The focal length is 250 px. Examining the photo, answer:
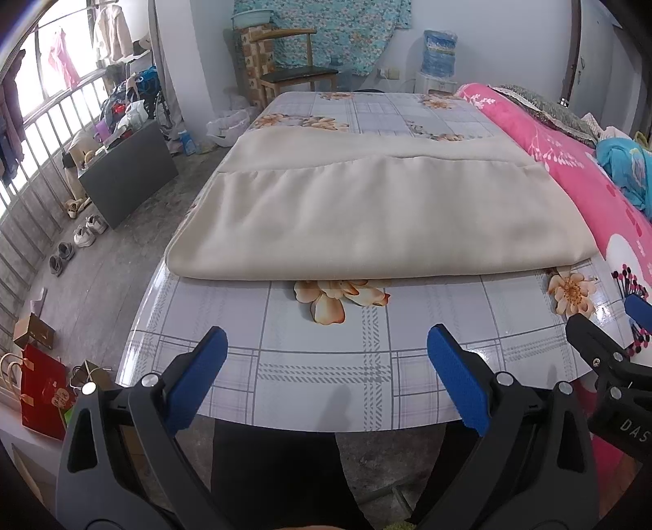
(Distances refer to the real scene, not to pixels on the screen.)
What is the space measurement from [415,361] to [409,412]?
0.133 feet

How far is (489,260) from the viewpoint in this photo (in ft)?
0.664

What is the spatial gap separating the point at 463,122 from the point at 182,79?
5.668 ft

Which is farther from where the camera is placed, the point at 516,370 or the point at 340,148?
the point at 340,148

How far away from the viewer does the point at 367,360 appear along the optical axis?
176mm

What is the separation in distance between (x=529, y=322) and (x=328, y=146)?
30.3 centimetres

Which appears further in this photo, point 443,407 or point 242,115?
point 242,115

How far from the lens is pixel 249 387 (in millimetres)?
166

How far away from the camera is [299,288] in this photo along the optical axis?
0.720 ft

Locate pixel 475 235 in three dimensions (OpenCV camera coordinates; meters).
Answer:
(0.143, -0.024, 0.212)

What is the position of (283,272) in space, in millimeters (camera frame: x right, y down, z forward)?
(-38, 10, 212)

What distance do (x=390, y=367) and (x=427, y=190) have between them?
16.9cm

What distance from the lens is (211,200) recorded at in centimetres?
26.6

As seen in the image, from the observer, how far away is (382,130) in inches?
16.50

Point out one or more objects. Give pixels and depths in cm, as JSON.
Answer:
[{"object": "large beige cloth", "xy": [375, 216], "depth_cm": 22.3}, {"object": "dark box", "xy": [126, 175], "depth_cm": 99.0}, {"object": "wooden chair", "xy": [294, 78], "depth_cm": 111.9}, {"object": "table", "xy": [326, 367], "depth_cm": 17.5}]

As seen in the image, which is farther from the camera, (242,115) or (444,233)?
(242,115)

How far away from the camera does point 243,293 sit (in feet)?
0.715

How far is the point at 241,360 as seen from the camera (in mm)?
180
